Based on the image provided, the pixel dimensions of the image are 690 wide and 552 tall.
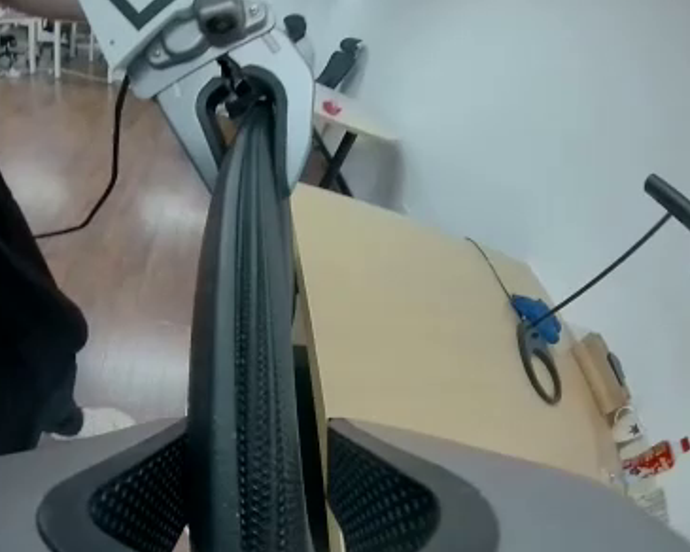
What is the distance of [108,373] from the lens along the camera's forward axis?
72.8 cm

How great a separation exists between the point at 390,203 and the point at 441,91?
777mm

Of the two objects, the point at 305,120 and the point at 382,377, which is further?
the point at 382,377

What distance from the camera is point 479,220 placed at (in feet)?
4.470

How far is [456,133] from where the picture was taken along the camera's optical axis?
4.940 feet

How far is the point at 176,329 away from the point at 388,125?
1.662 meters

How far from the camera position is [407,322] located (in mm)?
481

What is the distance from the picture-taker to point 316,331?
1.216ft

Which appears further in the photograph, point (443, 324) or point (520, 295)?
point (520, 295)

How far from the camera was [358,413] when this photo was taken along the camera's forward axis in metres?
0.323

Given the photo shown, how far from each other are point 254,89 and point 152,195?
1610 millimetres

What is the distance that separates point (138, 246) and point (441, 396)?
1352 mm

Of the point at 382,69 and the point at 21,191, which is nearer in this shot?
the point at 21,191

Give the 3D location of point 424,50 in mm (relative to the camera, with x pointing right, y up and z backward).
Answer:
(624, 1528, -1710)

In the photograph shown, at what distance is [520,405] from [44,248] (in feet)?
5.646

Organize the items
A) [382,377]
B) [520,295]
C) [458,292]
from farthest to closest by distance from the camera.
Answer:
1. [520,295]
2. [458,292]
3. [382,377]

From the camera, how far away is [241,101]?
0.184 meters

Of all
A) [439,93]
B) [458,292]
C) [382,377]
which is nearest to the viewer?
[382,377]

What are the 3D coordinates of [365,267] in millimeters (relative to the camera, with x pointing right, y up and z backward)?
(38, 15, -523)

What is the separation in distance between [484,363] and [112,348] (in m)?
1.128

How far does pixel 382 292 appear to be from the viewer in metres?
0.501

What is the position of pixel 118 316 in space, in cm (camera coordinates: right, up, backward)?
(-86.7, -16.2, -86.5)

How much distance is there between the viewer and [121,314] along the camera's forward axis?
34.57 inches
